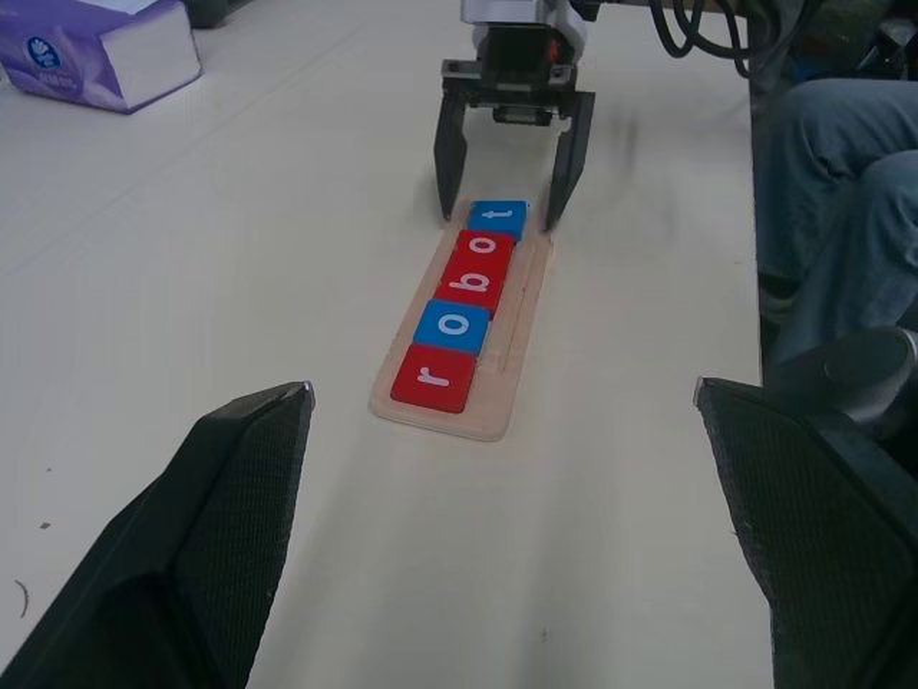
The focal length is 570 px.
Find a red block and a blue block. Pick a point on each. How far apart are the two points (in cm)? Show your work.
Red block: at (435, 376), depth ≈ 22.2 cm
Blue block: at (451, 326), depth ≈ 23.8 cm
Difference in the image plane ≈ 2.1 cm
Depth difference = 23.8 - 22.2 = 1.6 cm
Straight-line distance = sqrt(difference in the image plane^2 + depth difference^2) = sqrt(2.1^2 + 1.6^2) = 2.6 cm
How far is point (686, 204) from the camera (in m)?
0.324
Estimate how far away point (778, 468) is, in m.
0.078
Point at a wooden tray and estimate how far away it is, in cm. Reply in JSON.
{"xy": [489, 408], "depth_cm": 21.8}
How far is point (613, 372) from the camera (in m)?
0.235
